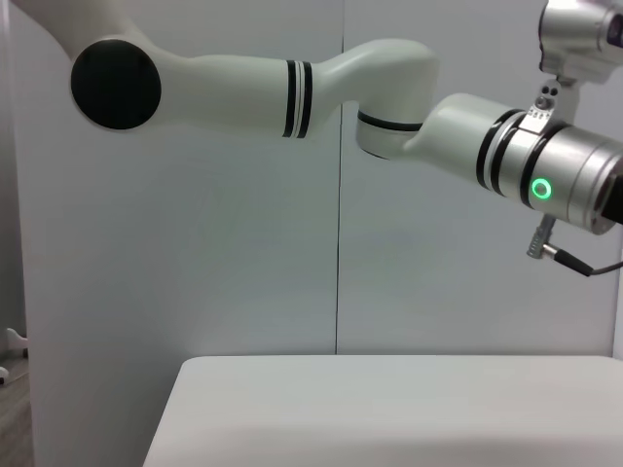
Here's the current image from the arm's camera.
1. Distance, the surface at <426, 264> to the surface at <40, 286>? Roughly is fine.
0.51 m.
2. Taking 1.5 m as the threshold, is the surface at <426, 264> beyond it from the camera? True or false?
False.
3. Checking: how far is the surface at <478, 322> from my camera right now? Roughly is fine.
0.85 m.
4. Distance, the surface at <516, 380> to the surface at <368, 417>? Roughly is fine.
0.24 m.
